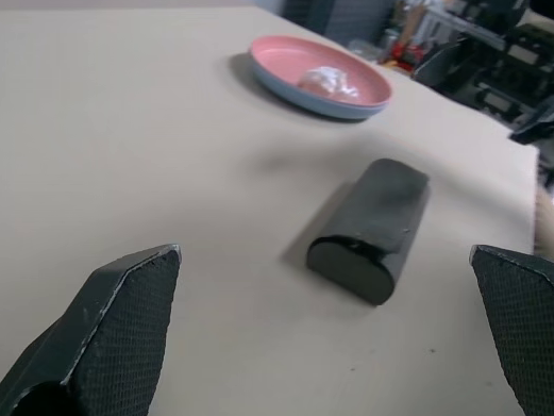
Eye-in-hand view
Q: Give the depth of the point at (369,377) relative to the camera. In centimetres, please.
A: 21.7 centimetres
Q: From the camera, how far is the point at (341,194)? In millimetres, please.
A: 364 millimetres
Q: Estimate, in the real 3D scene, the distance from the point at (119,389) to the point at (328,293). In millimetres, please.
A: 202 millimetres
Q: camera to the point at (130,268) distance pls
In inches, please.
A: 3.0 inches
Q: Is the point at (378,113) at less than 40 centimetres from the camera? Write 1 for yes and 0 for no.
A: 0
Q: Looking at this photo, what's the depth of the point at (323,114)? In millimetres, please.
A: 497 millimetres
